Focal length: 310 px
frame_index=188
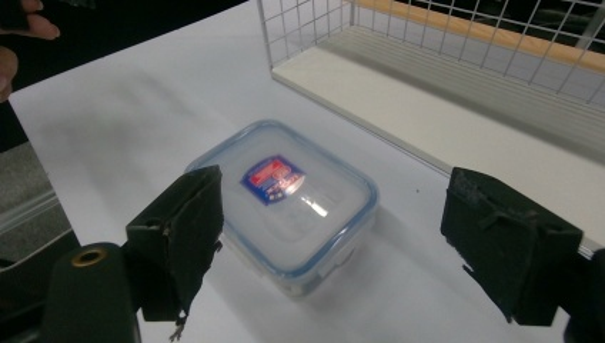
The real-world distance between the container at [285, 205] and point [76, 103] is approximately 35.1 cm.
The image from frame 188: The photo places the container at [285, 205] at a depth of 19.7 cm.
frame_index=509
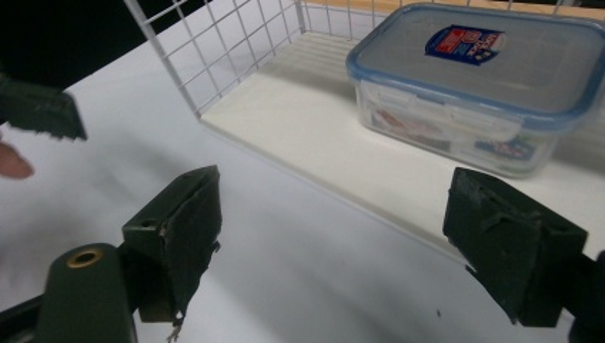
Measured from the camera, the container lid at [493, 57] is 16.3 cm away.
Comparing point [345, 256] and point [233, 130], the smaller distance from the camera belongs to point [345, 256].
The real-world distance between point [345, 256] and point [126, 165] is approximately 20.8 cm.
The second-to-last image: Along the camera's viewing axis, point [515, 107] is 29.8 cm out.
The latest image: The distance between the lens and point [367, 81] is 18.0 cm.
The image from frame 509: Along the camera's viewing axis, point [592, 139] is 17.9 cm out.
